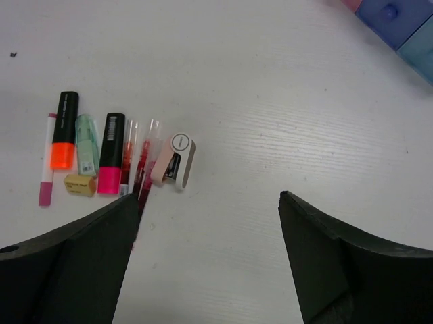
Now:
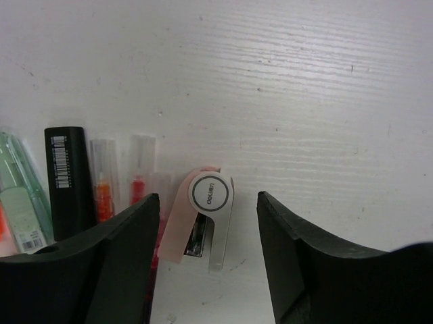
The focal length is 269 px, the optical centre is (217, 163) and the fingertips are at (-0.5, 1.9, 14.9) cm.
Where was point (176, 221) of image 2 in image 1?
[161, 158]
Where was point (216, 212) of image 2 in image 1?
[182, 151]
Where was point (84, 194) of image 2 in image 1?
[119, 145]
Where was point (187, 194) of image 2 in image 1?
[169, 142]
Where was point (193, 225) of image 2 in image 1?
[170, 160]
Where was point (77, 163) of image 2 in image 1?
[119, 129]
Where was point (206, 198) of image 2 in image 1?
[178, 144]
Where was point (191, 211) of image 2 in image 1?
[170, 152]
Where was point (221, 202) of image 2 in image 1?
[185, 146]
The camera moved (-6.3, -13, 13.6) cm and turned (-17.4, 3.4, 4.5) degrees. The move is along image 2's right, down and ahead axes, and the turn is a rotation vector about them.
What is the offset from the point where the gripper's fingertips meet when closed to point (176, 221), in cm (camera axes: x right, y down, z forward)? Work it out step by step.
In image 1: (161, 158)
Lens distortion: small
Corrected for the turn = (161, 158) rotated by (17.4, -3.4, -4.5) degrees = (137, 78)
Disparity in y = 78 - 221 = -143 px
Pixels from centre = 78 - 163 = -85 px
Depth = (focal length * move down - pixels from centre * move ahead) / disparity = (269 * (-13) - (-85) * 13.6) / (-143) = (-3497 - (-1156)) / (-143) = -2341 / (-143) = 16.4 cm
Right of the camera = (x - centre x) * depth / focal length = (176 - 217) * 16.4 / 269 = -2.5 cm
Down from the camera = (y - centre y) * depth / focal length = (221 - 163) * 16.4 / 269 = 3.5 cm
Offset = (right, down, depth) - fingertips = (-2.5, 3.5, 16.4) - (-0.5, 1.9, 14.9) = (-2.0, 1.6, 1.5) cm
Would closing now pinch that exact spot? no
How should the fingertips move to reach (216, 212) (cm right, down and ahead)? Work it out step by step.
In image 1: (182, 151)
Lens distortion: small
Corrected for the turn = (182, 151) rotated by (17.4, -3.4, -4.5) degrees = (159, 69)
Disparity in y = 69 - 212 = -143 px
Pixels from centre = 69 - 163 = -94 px
Depth = (focal length * move down - pixels from centre * move ahead) / disparity = (269 * (-13) - (-94) * 13.6) / (-143) = (-3497 - (-1278.4)) / (-143) = -2218.6 / (-143) = 15.5 cm
Right of the camera = (x - centre x) * depth / focal length = (216 - 217) * 15.5 / 269 = -0.1 cm
Down from the camera = (y - centre y) * depth / focal length = (212 - 163) * 15.5 / 269 = 2.8 cm
Offset = (right, down, depth) - fingertips = (-0.1, 2.8, 15.5) - (-0.5, 1.9, 14.9) = (0.4, 0.9, 0.6) cm
Would closing now pinch that exact spot? maybe
